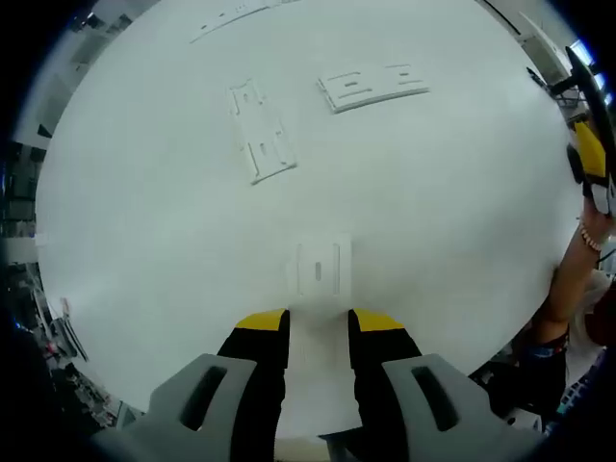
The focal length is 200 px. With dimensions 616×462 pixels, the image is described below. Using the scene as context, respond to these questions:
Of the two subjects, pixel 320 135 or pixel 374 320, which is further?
pixel 320 135

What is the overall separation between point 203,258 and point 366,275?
5.15 inches

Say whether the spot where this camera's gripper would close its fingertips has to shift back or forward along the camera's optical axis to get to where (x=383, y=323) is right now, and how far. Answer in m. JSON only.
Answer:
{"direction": "back", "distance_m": 0.034}

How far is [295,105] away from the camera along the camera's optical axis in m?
0.15

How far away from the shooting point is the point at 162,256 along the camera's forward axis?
0.15 metres

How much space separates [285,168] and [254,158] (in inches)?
1.07

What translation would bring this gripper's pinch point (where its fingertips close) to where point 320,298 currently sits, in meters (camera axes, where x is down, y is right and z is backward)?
(0.000, 0.005, -0.022)

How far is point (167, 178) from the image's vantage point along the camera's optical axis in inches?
5.90

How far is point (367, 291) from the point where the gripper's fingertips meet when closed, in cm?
4.6

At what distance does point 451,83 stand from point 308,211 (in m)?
0.22

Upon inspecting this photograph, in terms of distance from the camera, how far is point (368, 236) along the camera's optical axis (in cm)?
14.6

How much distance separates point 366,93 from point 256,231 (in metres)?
0.15

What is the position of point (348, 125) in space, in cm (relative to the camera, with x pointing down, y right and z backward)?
(-8.4, 2.5, -14.6)

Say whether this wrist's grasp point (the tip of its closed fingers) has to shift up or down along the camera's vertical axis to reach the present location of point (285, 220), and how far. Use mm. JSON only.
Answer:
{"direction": "up", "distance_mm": 58}

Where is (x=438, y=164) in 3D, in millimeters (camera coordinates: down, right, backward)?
(-57, 102, -144)

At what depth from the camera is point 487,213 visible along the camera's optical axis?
0.14 metres

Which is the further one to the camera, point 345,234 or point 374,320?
point 345,234

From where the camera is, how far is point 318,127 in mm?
146

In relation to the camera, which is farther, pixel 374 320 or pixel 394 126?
pixel 394 126

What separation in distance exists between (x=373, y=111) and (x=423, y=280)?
5.73 inches

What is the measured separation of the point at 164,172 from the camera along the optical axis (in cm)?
15.0

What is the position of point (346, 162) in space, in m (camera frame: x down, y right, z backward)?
(-0.052, 0.021, -0.146)

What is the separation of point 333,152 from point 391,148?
0.153 feet

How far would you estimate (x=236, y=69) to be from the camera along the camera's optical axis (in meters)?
0.15

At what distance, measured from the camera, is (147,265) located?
0.494ft
